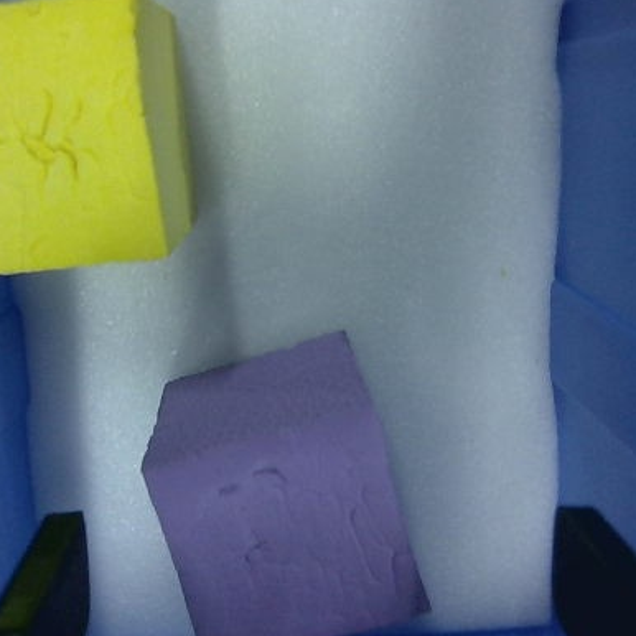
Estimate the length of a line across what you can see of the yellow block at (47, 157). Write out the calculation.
Physical size ≈ 5.7 cm
Edge pixels: (30, 1), (60, 269)
Apparent size = √((60 − 30)² + (269 − 1)²) = 270 px
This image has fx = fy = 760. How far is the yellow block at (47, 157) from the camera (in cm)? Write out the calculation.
Distance = focal length × physical size ÷ apparent size = 760 × 5.7 ÷ 270 = 16.0 cm
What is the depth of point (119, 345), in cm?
22.9
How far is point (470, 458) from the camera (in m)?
0.231
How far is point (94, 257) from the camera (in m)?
0.168
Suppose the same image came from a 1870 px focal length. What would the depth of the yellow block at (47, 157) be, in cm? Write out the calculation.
Distance = focal length × physical size ÷ apparent size = 1870 × 5.7 ÷ 270 = 39.5 cm
